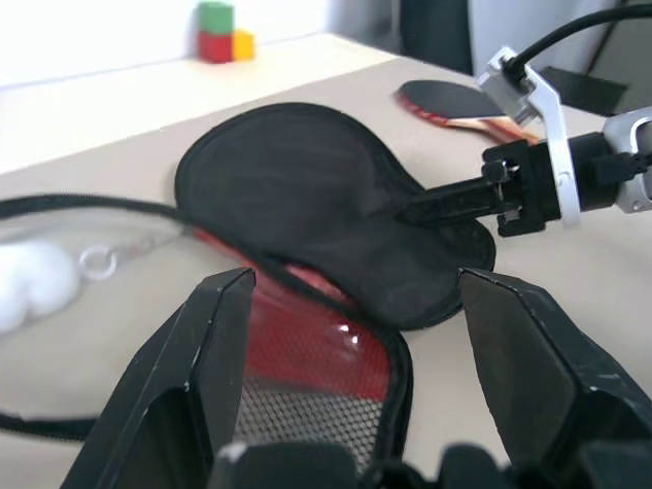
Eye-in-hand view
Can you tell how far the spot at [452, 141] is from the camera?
around 0.523 metres

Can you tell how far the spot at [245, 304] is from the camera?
around 0.091 metres

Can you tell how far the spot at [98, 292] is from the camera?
around 0.258 metres

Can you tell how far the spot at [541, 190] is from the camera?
around 0.267 metres

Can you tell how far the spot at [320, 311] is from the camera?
around 0.263 metres

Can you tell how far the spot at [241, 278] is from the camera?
around 0.090 metres

